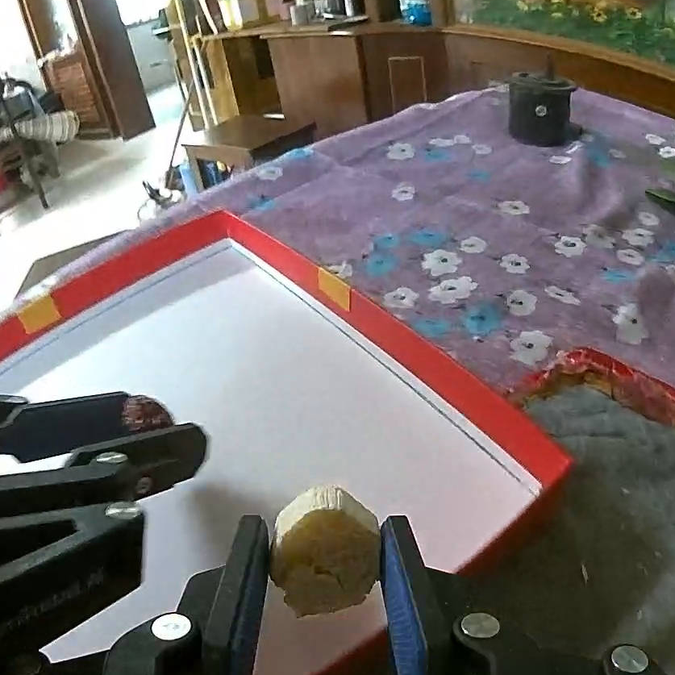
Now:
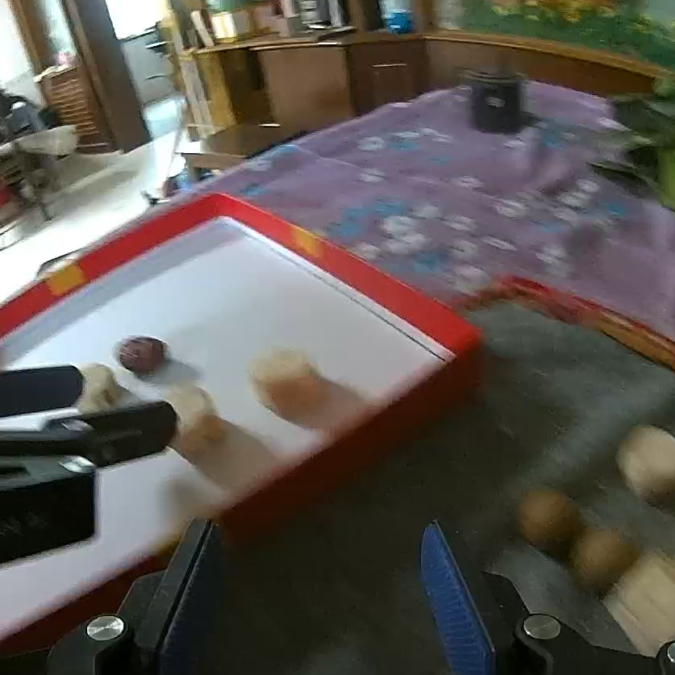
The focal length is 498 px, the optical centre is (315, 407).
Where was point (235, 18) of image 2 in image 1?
[243, 4]
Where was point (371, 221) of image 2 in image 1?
[407, 255]
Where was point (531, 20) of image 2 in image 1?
[555, 18]
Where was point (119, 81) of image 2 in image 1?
[123, 67]
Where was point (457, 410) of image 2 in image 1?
[528, 546]
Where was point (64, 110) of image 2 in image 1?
[66, 94]
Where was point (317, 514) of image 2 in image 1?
out of view
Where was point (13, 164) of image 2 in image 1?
[12, 150]
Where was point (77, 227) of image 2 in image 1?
[76, 217]
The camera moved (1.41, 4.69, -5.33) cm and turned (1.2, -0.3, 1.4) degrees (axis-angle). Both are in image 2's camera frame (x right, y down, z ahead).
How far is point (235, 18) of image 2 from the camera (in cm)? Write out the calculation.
Same point in image 1: (243, 4)
Lens distortion: too large to triangulate
Depth ≈ 147.0 cm
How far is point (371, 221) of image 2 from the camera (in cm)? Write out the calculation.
Same point in image 1: (407, 255)
Lens distortion: too large to triangulate
Depth ≈ 33.5 cm
